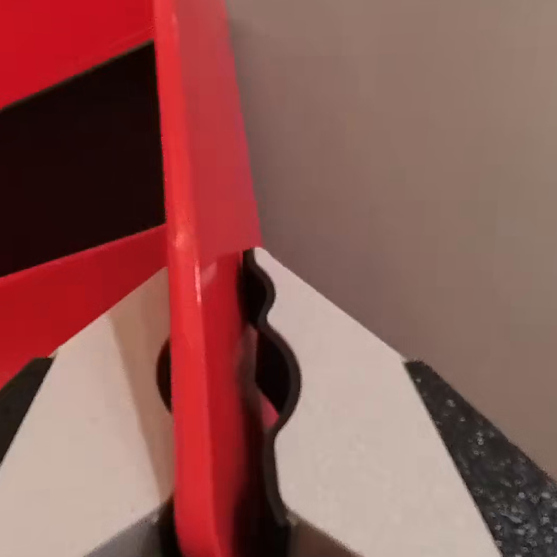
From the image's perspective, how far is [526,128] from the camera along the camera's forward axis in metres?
0.207

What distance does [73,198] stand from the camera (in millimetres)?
204

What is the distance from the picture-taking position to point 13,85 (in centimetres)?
29.6

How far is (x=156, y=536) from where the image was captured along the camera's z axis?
69 millimetres

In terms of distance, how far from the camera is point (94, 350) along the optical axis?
9.4 cm

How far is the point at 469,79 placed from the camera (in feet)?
0.742

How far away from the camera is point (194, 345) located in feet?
0.282
